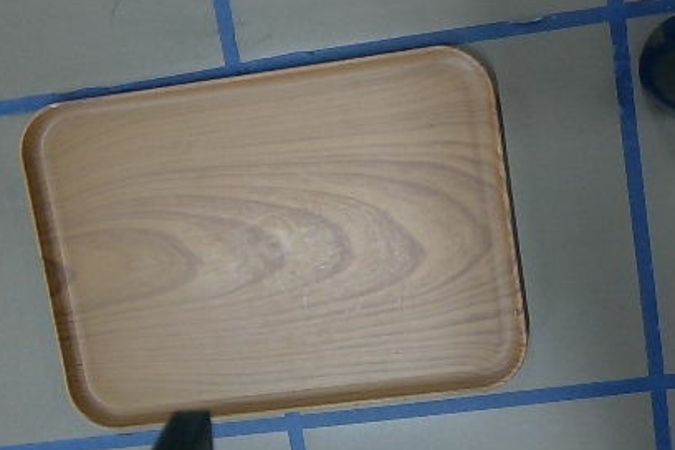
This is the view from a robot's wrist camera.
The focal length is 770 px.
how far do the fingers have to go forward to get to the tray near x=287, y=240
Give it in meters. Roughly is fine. 0.34 meters
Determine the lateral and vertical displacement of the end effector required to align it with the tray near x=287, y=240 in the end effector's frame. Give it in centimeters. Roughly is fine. Left: 7 centimeters; down: 4 centimeters
